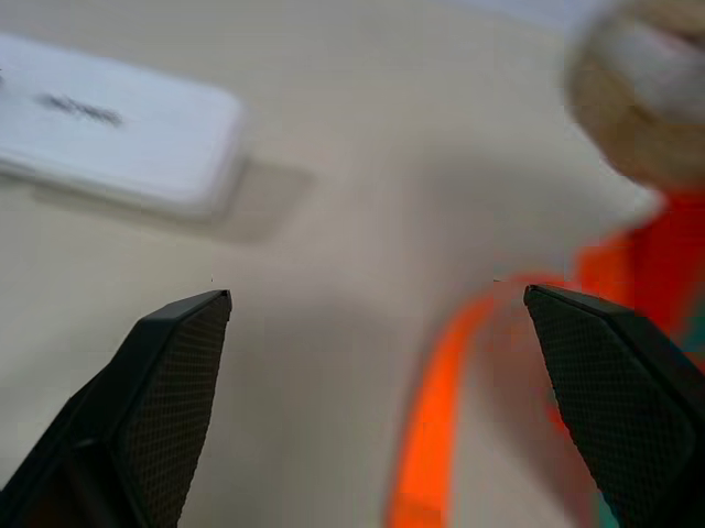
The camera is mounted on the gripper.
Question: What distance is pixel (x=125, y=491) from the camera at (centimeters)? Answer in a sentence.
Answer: Pixel (x=125, y=491) lies at roughly 5.8 cm from the camera.

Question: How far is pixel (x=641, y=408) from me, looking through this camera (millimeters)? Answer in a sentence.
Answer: The distance between the lens and pixel (x=641, y=408) is 65 mm.

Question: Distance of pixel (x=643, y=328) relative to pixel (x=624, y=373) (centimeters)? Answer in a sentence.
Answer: A straight line from pixel (x=624, y=373) to pixel (x=643, y=328) would be 0.9 cm long.

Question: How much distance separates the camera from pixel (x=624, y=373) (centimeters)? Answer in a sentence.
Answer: Pixel (x=624, y=373) appears at a camera distance of 6.8 cm.

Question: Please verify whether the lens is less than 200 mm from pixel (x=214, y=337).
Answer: yes

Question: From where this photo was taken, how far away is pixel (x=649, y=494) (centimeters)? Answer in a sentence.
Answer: The z-distance from the camera to pixel (x=649, y=494) is 6.4 cm.

